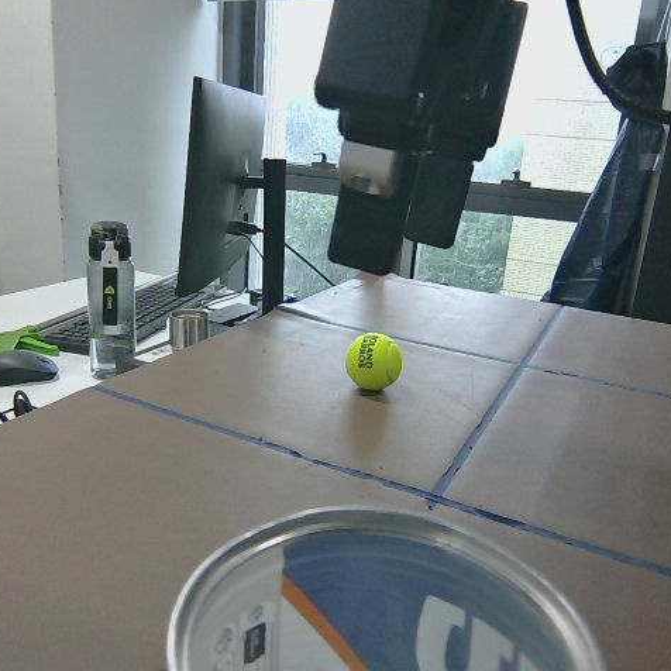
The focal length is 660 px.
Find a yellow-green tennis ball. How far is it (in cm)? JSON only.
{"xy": [375, 354], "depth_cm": 77.0}
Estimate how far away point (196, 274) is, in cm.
110.8
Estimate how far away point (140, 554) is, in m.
0.47
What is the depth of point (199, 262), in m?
1.10
